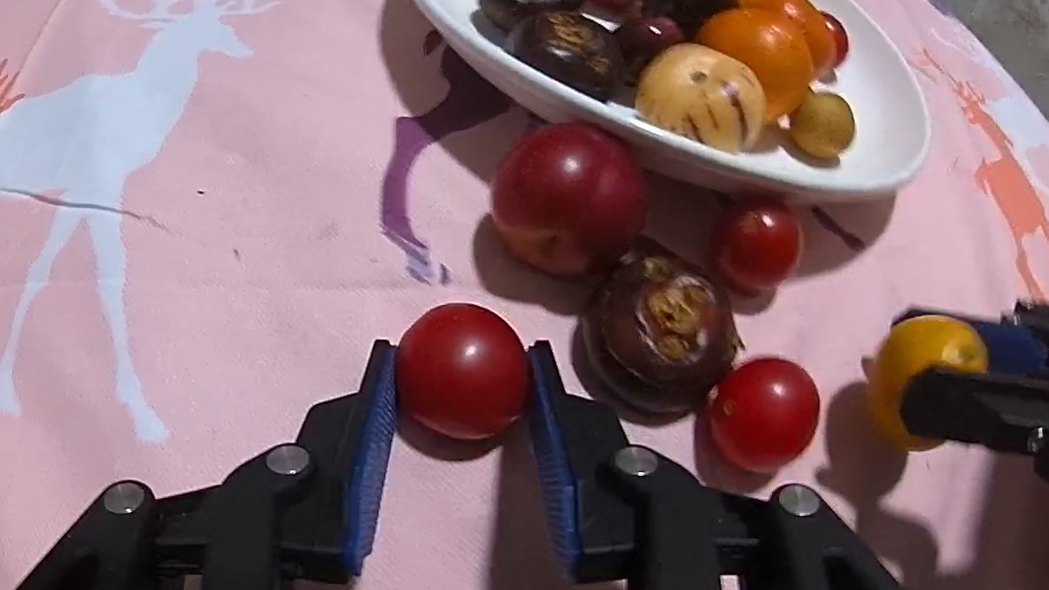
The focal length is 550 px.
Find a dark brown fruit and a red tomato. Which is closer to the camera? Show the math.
Dark brown fruit: at (567, 47), depth ~ 15.8 cm
Red tomato: at (459, 367), depth ~ 10.7 cm
Compare the depths: 10.7 < 15.8
Closer: red tomato
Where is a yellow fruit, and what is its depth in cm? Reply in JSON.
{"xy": [921, 343], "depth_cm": 10.1}
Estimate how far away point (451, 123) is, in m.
0.186
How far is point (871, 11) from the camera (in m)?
0.302
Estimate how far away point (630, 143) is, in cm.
14.1
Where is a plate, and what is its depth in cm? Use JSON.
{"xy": [877, 82], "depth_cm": 20.8}
